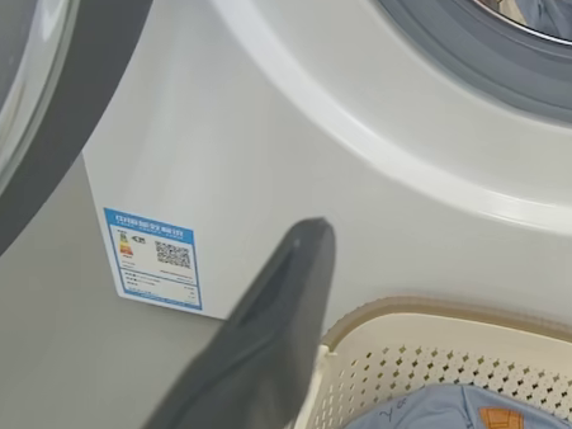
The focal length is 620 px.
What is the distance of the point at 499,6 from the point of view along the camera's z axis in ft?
1.372

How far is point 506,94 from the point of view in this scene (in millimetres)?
348

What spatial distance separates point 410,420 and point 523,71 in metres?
0.275

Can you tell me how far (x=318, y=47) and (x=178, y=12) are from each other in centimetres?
7.7

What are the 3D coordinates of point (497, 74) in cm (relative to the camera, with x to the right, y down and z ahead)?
(12.0, -8.0, 34.1)

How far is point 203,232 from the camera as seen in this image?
49.2 cm

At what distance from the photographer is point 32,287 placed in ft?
2.036

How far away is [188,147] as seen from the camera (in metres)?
0.432

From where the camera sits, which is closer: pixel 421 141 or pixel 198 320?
pixel 421 141

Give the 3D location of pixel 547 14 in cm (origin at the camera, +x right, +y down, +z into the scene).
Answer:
(19.2, -14.9, 42.7)

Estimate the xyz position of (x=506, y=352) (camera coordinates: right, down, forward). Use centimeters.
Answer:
(16.3, 10.6, 46.1)

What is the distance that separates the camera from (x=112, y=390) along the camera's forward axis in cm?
56.1

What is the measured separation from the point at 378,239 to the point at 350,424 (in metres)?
0.150

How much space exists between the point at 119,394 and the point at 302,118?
29.0cm

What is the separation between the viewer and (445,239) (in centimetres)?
42.4

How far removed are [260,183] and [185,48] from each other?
0.104 meters

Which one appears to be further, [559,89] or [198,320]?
[198,320]

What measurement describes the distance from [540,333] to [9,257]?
1.524 ft

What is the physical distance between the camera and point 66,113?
11.14 inches

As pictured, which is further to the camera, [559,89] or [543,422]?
[543,422]

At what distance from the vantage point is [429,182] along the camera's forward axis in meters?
0.398
